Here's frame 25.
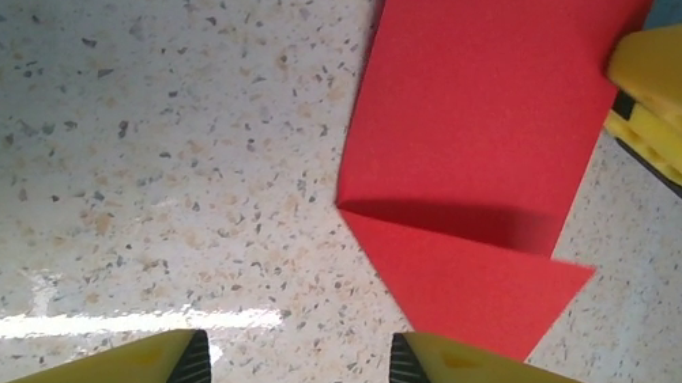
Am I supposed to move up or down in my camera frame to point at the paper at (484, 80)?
That's a move up.

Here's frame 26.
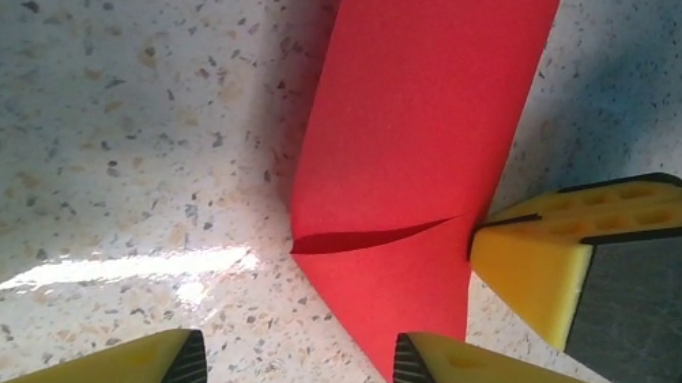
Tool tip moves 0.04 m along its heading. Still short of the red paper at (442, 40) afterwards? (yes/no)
yes

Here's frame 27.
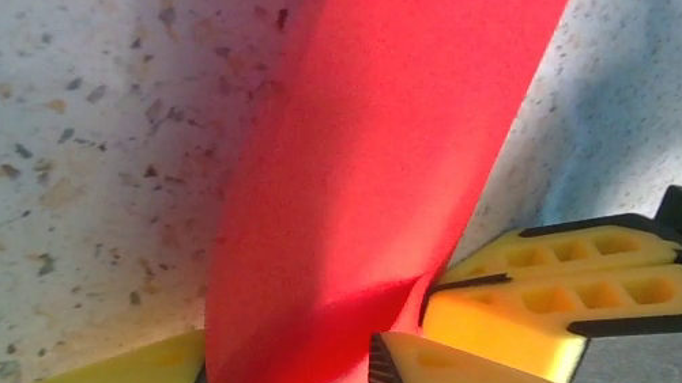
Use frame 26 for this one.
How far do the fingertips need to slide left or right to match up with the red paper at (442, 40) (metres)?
Should be 0.038 m right.

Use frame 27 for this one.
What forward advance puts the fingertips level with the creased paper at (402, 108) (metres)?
The creased paper at (402, 108): 0.033 m.

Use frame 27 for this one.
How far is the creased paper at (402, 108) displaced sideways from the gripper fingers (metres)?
My estimate is 0.020 m right.

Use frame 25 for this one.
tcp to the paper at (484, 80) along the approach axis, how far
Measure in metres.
0.099 m in the pointing direction.

